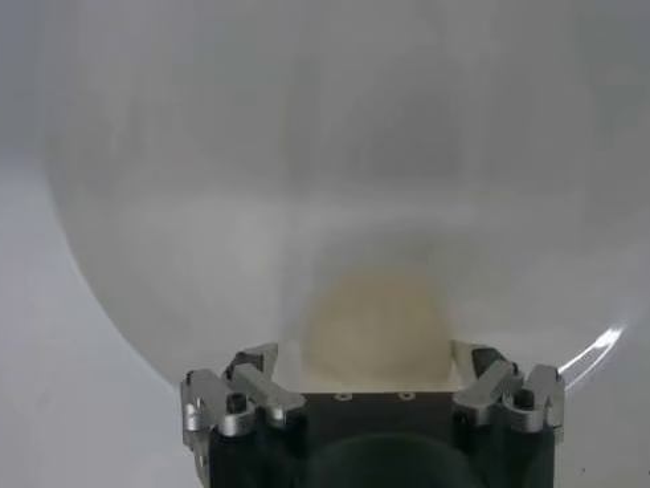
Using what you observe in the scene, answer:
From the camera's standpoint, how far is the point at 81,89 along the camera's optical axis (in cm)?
19.3

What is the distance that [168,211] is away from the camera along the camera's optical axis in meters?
0.205

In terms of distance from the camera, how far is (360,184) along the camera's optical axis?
20.1 centimetres

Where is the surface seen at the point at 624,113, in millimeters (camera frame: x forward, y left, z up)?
(191, -137, 60)

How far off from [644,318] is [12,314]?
0.311 m

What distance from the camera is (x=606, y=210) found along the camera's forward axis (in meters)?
0.200

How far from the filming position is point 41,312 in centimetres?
21.5

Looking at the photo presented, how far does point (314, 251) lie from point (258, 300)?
40 mm

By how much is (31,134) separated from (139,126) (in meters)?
0.048

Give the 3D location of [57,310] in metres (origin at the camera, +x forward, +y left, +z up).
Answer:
(0.214, 0.129, -0.032)

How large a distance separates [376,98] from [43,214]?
0.163 meters

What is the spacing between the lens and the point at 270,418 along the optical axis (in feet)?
0.474

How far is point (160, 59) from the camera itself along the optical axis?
192 millimetres

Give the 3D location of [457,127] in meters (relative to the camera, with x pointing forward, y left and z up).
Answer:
(0.195, -0.061, 0.053)

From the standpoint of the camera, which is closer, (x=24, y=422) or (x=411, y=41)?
(x=411, y=41)

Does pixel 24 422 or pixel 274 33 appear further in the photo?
pixel 24 422

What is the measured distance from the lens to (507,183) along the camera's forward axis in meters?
0.200

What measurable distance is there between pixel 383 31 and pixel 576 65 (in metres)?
0.088

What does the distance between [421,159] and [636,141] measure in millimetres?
100

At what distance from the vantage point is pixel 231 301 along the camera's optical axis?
213 millimetres
